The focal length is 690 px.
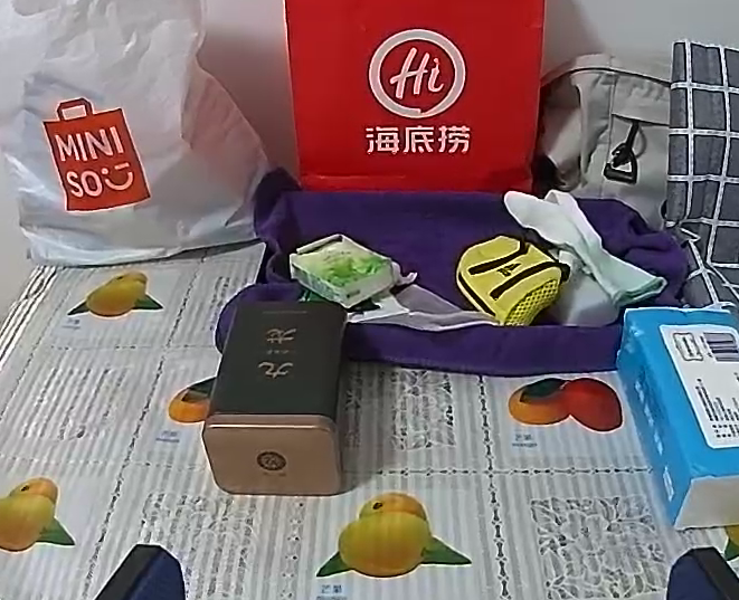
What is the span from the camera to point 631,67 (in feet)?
1.950

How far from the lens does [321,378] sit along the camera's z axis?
0.416 metres

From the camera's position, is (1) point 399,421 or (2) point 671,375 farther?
(1) point 399,421

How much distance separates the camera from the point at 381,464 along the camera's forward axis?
0.440 meters

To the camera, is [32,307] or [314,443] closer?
[314,443]

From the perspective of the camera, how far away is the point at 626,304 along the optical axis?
19.78 inches

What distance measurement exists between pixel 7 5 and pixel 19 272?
0.460 meters

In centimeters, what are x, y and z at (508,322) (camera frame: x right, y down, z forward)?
(10.2, 1.6, 50.0)

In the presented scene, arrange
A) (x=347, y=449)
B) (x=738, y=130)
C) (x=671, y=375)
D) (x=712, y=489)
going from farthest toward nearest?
(x=738, y=130) > (x=347, y=449) > (x=671, y=375) > (x=712, y=489)

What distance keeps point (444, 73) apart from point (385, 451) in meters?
0.342

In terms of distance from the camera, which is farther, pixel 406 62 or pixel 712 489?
pixel 406 62

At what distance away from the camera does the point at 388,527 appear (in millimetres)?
399

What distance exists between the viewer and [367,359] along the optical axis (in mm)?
513

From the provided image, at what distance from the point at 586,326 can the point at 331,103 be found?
0.994 feet

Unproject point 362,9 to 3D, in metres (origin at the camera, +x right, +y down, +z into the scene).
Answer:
(-0.009, -0.254, 0.563)

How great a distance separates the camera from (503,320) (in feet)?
1.635

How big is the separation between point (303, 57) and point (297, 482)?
376mm

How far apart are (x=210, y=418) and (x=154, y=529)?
0.083m

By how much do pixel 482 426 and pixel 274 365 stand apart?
14.9 cm

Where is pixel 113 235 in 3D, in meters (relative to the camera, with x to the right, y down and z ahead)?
(-0.238, -0.063, 0.608)

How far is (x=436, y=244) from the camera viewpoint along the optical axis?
0.641 m

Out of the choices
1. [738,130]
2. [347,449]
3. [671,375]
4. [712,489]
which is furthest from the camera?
[738,130]

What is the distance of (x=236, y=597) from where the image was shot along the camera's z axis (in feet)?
1.173
